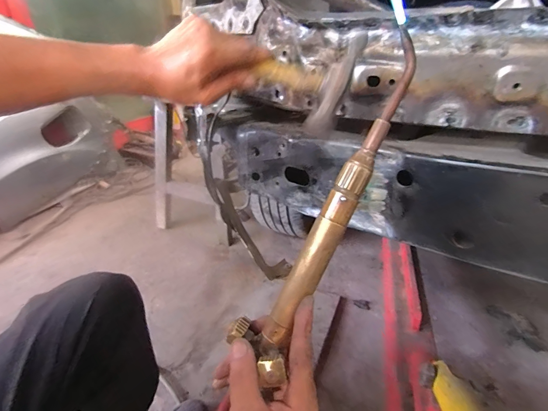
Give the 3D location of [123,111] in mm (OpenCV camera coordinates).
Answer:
(-926, -578, 1923)

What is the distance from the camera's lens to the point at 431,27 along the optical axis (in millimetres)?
301

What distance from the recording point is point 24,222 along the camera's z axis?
1.397m

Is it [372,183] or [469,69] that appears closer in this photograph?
[469,69]

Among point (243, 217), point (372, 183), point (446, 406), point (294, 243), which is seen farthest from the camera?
point (294, 243)

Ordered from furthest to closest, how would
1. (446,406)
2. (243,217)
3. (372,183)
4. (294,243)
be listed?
(294,243), (243,217), (446,406), (372,183)

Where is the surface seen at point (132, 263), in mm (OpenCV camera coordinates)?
(-554, 229, 1229)

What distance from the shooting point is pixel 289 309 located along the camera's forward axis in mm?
278

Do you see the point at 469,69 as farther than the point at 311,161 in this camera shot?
No

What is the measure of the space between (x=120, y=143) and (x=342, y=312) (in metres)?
1.710

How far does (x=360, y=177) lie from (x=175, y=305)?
967 millimetres

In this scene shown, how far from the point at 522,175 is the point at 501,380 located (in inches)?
32.77

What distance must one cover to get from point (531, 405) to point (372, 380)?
0.375 metres

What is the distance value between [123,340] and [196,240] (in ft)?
2.778

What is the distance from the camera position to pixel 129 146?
1981mm

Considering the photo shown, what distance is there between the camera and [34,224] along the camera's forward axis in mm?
1364

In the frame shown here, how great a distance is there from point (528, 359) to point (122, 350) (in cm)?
104.0

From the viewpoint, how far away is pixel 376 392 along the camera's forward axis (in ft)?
2.559

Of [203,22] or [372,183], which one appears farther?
[372,183]

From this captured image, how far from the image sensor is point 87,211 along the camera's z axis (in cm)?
151.0

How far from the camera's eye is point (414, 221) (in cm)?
35.2

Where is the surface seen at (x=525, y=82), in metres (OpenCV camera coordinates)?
(0.224, -0.110, 0.280)

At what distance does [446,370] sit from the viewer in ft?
1.650
